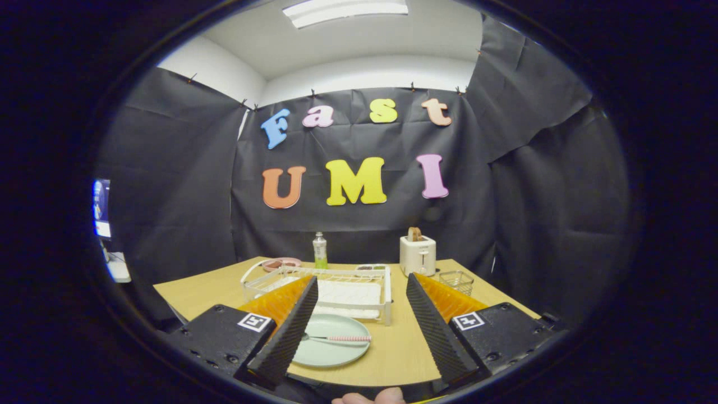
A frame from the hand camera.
the pinkish dish @ 279,261 range from camera: 809 mm
the white toaster @ 418,256 depth estimate: 642 mm
which farther the spot at 304,171 or the white dish rack @ 359,289: the spot at 304,171
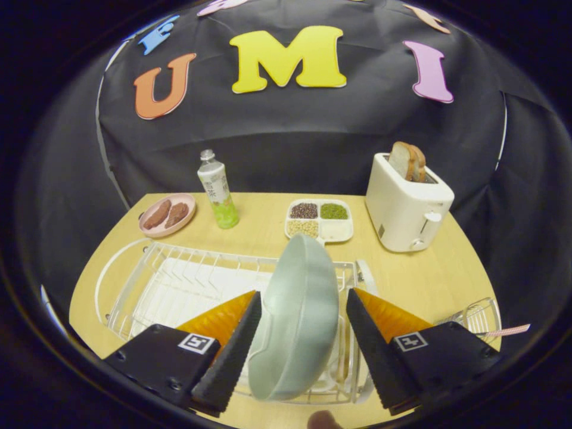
the dish rack @ 157,280 range from camera: 326 mm
the spot at 445,241 depth estimate: 386 mm
which farther the spot at 159,227 or the spot at 388,329: the spot at 159,227
